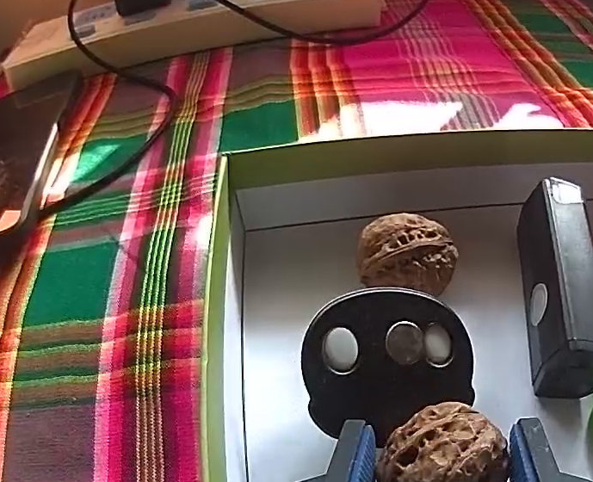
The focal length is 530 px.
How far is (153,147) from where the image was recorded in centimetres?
24.6

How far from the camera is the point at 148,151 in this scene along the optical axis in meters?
0.24

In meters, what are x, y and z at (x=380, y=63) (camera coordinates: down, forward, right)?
(-0.098, 0.277, 0.042)

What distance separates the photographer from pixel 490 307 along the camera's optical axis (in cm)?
15.7

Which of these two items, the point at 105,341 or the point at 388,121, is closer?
the point at 105,341

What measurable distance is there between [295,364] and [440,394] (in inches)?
1.79

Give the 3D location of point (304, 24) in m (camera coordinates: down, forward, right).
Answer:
(-0.134, 0.312, -0.001)

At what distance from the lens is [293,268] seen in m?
0.18

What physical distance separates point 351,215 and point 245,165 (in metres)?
0.04

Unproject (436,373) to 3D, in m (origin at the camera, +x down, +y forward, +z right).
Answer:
(0.033, 0.125, 0.034)

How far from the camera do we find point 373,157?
0.561 ft

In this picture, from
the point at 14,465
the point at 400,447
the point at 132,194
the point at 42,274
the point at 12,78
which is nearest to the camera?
the point at 400,447

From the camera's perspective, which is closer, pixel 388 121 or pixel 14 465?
pixel 14 465

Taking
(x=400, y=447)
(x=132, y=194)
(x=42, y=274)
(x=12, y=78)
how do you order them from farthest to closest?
(x=12, y=78), (x=132, y=194), (x=42, y=274), (x=400, y=447)

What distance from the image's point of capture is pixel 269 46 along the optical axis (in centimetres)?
30.9

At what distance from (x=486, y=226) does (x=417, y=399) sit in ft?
0.27

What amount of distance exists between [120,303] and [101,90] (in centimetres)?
17.8

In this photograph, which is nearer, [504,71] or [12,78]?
[504,71]

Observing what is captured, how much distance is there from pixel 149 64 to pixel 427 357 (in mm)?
270

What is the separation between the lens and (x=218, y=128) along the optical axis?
0.815 feet

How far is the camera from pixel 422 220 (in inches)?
6.14

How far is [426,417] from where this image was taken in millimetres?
110
